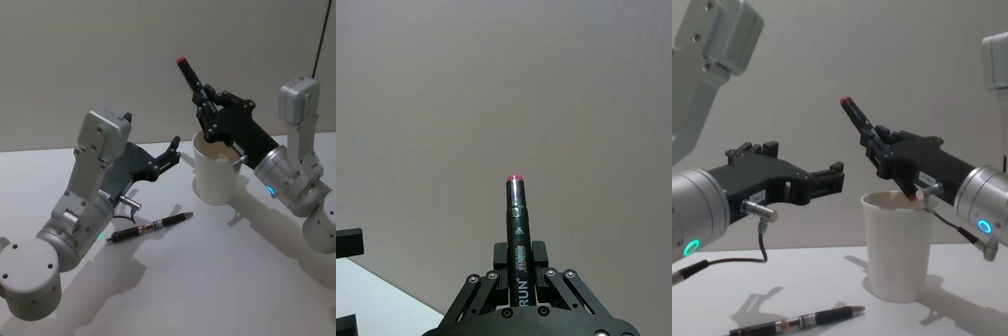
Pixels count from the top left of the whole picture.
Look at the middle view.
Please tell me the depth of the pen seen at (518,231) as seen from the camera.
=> 15.5 centimeters, roughly.
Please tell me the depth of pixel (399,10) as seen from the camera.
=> 41.0 centimeters, roughly.
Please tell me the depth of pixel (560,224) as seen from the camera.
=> 29.4 centimeters, roughly.
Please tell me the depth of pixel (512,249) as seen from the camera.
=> 14.9 centimeters, roughly.
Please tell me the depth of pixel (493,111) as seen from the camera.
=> 33.3 centimeters, roughly.
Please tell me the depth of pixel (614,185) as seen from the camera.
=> 26.0 centimeters, roughly.
